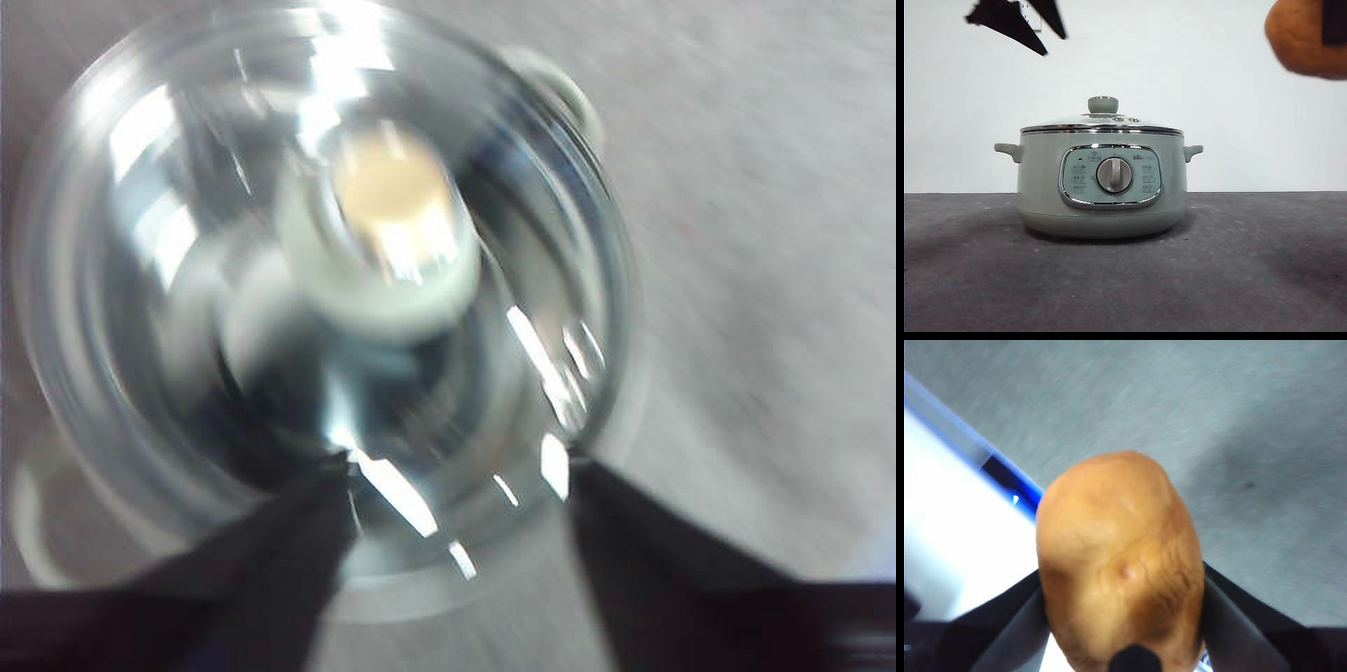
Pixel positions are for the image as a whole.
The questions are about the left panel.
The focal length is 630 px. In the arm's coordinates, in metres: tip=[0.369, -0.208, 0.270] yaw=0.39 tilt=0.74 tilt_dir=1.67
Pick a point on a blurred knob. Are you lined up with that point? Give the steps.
Blurred knob: at (385, 238)
Going straight down, the gripper lands at: (371, 528)
Offset right in the picture ~ -0.010 m, after correcting for the viewing angle (in raw pixels, the point is right of the landing spot)
Offset up in the picture ~ 0.084 m
Picture right, in the arm's axes = (cos(yaw), sin(yaw)) = (cos(0.39), sin(0.39)) = (0.925, 0.380)
Picture up, in the arm's axes = (-sin(yaw), cos(yaw)) = (-0.380, 0.925)
Move = offset right * picture right + offset up * picture up = -0.010 * (0.925, 0.380) + 0.084 * (-0.380, 0.925) = (-0.041, 0.074) m
New position = tip + move = (0.369, -0.208) + (-0.041, 0.074) = (0.328, -0.134) m
Length of the move = sqrt((-0.041)**2 + 0.074**2) = 0.085 m
Lined up (within 0.02 m)? 0.085 >= 0.02, so no
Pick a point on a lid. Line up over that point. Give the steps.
Lid: at (211, 280)
Going straight down, the gripper lands at: (371, 528)
Offset right in the picture ~ -0.075 m
Offset up in the picture ~ 0.110 m
Picture right, in the arm's axes = (cos(yaw), sin(yaw)) = (cos(0.39), sin(0.39)) = (0.925, 0.380)
Picture up, in the arm's axes = (-sin(yaw), cos(yaw)) = (-0.380, 0.925)
Move = offset right * picture right + offset up * picture up = -0.075 * (0.925, 0.380) + 0.110 * (-0.380, 0.925) = (-0.111, 0.073) m
New position = tip + move = (0.369, -0.208) + (-0.111, 0.073) = (0.258, -0.135) m
Length of the move = sqrt((-0.111)**2 + 0.073**2) = 0.133 m
Lined up already (within 0.02 m)? 0.133 >= 0.02, so no
